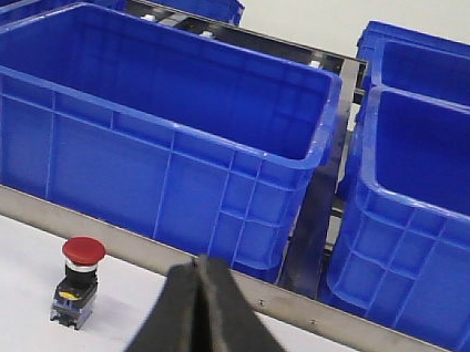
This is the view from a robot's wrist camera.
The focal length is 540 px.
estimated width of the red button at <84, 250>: 4 centimeters
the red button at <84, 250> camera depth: 49 centimeters
